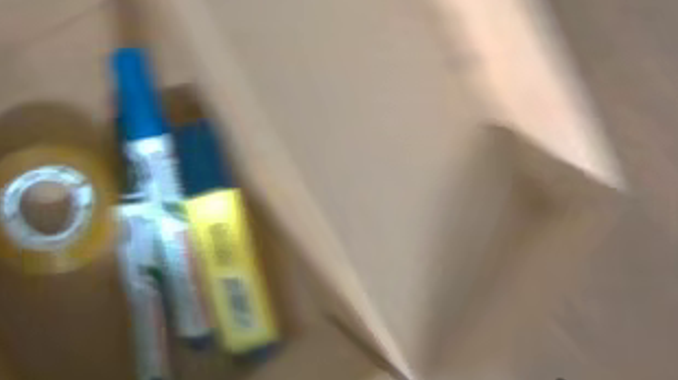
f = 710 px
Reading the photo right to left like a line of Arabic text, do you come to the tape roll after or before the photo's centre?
After

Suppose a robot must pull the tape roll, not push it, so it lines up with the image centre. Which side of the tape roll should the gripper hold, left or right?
Right

